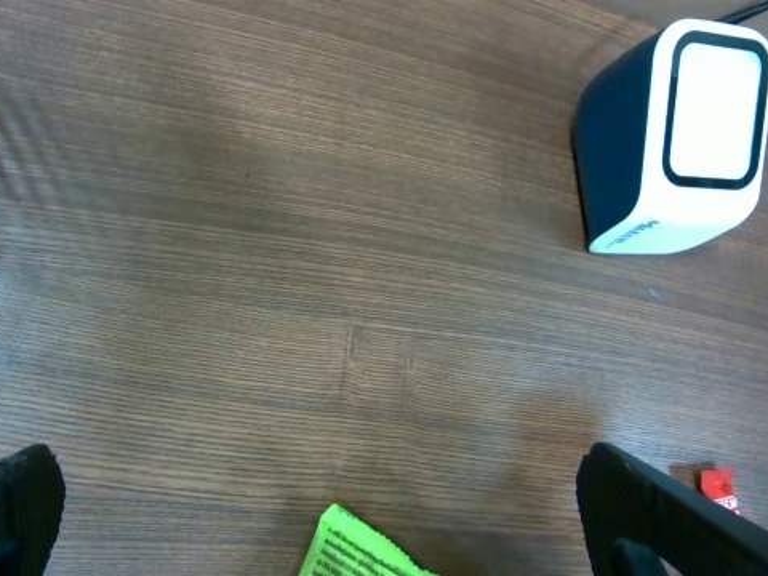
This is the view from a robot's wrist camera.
1. Could you work out how far sideways the hand must move to line up with the green packet seen at x=351, y=551?
right 1.5 cm
2. Is the white barcode scanner seen at x=671, y=122 to the gripper's left or to its right?
right
3. Quick sanity check: is the red sachet seen at x=717, y=479 closer than 20 cm to the end effector tips? True or false?
false
4. Along the tool's pointing axis, how far past the tip is the green packet seen at x=351, y=551?
about 10.6 cm
